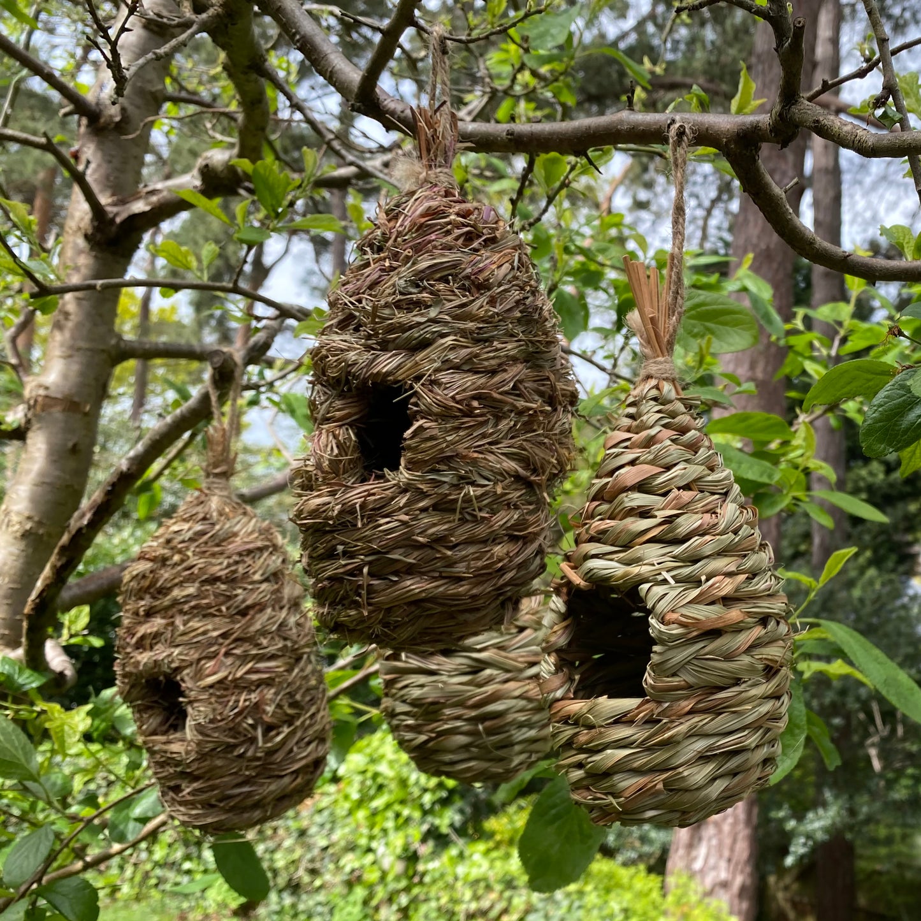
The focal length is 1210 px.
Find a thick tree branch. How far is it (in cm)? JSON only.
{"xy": [117, 498], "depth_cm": 67.1}
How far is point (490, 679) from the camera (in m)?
0.573
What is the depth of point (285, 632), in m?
0.573
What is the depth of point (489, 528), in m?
0.438
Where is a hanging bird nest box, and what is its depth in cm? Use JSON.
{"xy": [668, 606], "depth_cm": 40.0}
